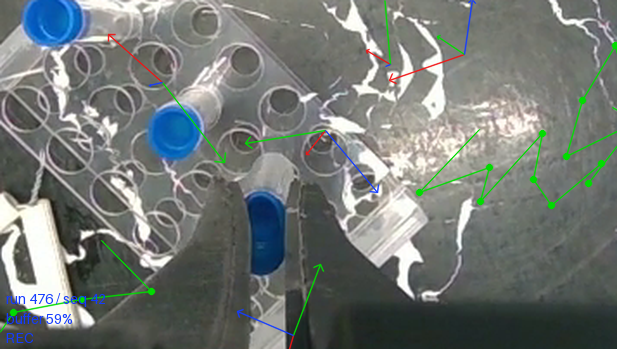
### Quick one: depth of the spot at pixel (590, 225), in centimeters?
approximately 27.8 centimeters

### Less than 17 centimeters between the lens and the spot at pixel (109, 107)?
no

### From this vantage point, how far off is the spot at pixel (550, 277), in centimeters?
approximately 28.2 centimeters

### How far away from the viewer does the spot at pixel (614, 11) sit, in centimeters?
approximately 26.0 centimeters

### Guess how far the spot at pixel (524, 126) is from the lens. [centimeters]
approximately 26.9 centimeters

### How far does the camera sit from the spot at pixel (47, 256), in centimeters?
approximately 26.8 centimeters

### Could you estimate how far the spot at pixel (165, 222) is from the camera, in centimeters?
approximately 27.3 centimeters

